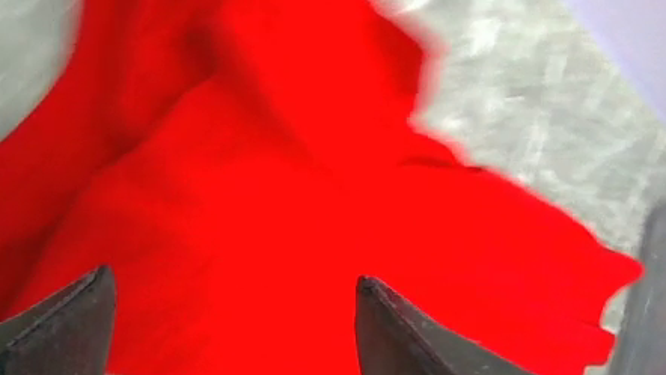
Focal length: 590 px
forward distance from the jaw tips along the approach axis to the red cloth at 220,149 (inches): 5
